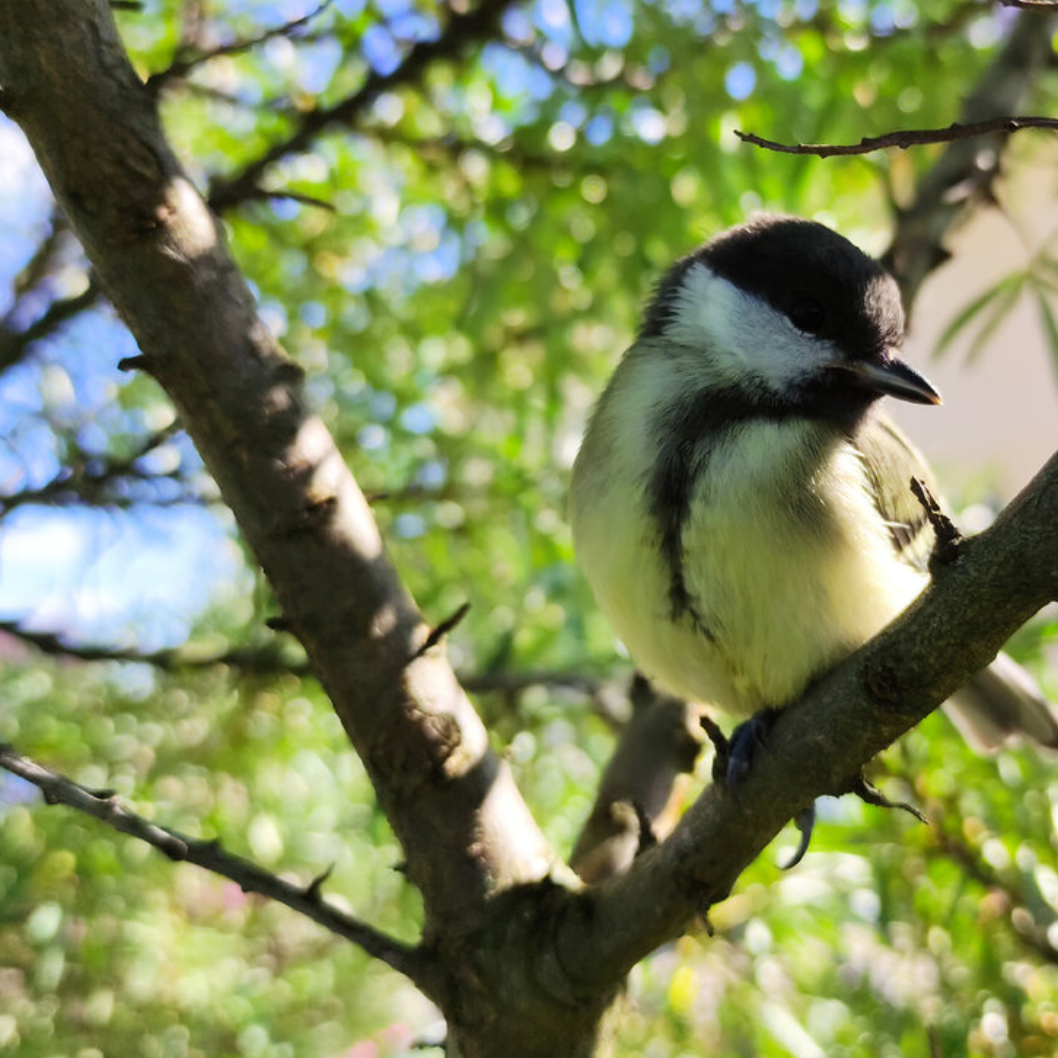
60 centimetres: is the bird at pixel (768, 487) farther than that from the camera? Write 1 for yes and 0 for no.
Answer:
0
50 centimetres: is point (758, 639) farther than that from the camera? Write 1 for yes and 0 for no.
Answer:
0
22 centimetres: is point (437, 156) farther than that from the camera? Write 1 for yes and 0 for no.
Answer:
1
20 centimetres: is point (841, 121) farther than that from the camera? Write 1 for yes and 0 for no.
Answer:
1
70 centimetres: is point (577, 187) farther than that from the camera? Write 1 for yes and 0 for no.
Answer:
0
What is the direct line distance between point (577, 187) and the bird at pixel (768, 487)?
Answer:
about 7.2 centimetres
